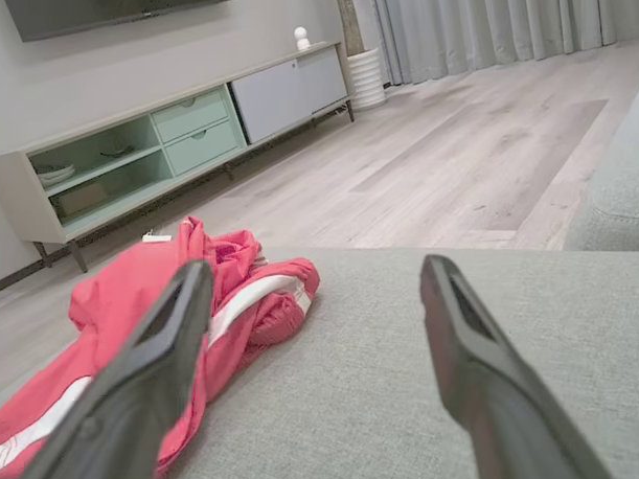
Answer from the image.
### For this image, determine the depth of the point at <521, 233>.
Looks like 1.261 meters.

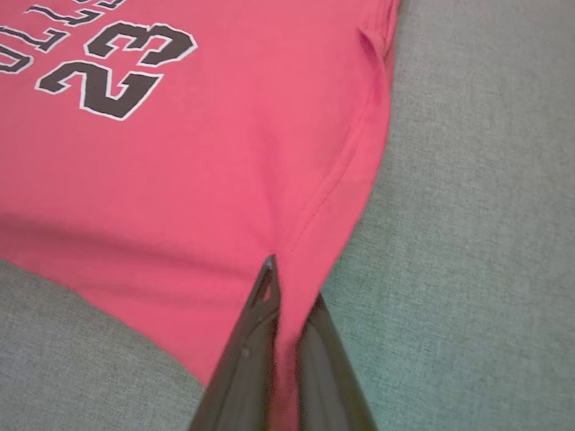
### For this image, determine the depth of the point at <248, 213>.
Looks like 0.152 meters.

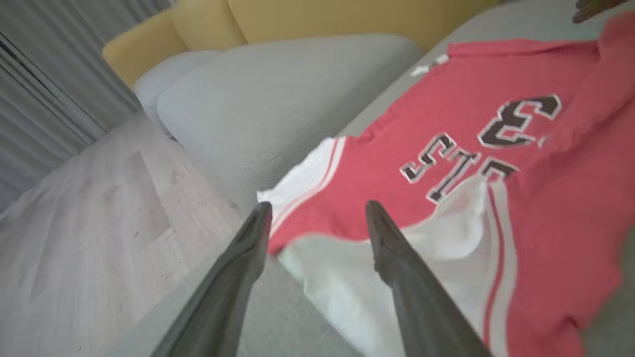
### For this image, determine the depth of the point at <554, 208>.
Looks like 0.154 meters.

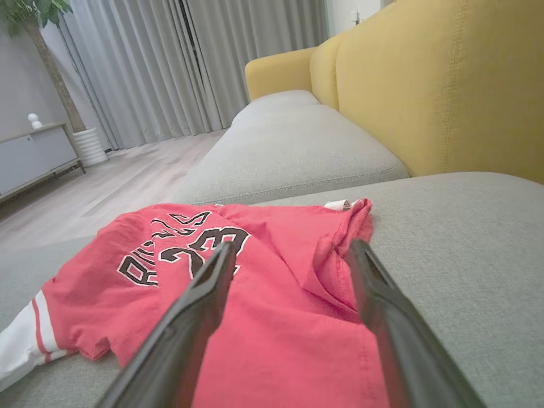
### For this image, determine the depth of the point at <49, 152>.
Looks like 2.435 meters.

